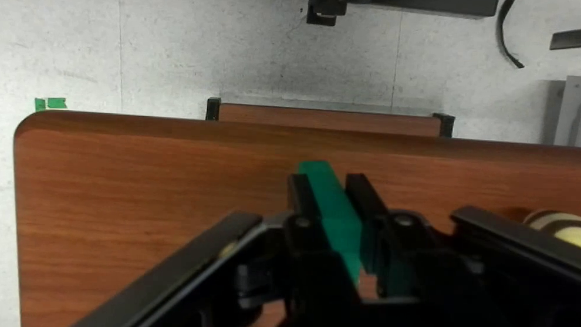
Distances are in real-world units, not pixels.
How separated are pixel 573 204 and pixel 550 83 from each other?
34.65 inches

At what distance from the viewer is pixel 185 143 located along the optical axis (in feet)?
0.72

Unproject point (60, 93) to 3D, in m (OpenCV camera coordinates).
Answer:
(-0.516, -0.159, 0.930)

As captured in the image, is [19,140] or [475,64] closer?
[19,140]

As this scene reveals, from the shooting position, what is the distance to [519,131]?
1.01 meters

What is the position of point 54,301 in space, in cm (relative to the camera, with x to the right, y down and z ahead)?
(-13.3, 7.8, 23.5)

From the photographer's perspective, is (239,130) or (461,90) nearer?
(239,130)

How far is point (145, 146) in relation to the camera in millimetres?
220

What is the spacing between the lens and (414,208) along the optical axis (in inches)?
9.22

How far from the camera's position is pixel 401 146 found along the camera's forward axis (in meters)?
0.23

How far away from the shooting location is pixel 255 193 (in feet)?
0.75

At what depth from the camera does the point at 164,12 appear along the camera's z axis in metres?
0.91

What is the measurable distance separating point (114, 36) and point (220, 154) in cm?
81.7

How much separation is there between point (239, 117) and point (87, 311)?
2.315ft

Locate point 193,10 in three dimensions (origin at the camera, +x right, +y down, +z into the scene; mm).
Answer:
(-208, -328, 908)

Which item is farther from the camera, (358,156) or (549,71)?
(549,71)

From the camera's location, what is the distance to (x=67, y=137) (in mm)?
216

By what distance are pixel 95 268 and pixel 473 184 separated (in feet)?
0.68

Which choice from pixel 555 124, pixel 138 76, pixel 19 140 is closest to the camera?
pixel 19 140

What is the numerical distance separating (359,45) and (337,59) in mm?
55

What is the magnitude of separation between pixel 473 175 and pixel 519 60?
0.87 metres

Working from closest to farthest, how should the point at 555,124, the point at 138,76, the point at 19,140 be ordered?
the point at 19,140
the point at 138,76
the point at 555,124

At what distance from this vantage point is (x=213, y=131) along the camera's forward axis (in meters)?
0.23
